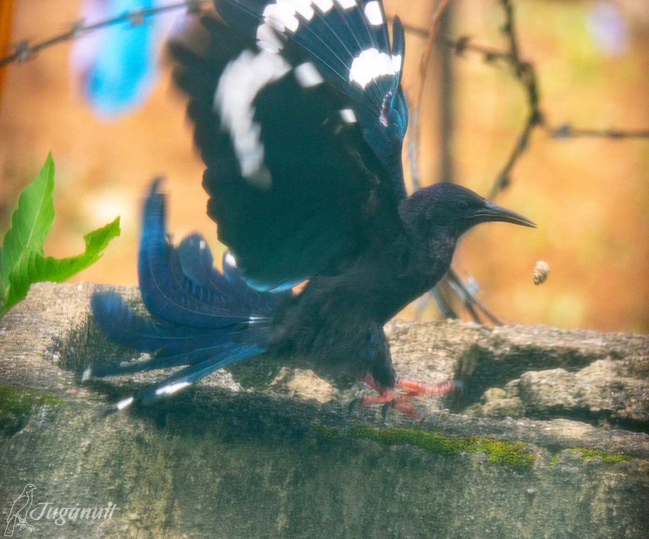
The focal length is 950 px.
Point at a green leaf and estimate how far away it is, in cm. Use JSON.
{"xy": [78, 260], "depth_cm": 55.1}
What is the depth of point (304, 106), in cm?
50.8
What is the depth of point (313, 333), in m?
0.570
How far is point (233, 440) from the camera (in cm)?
51.0
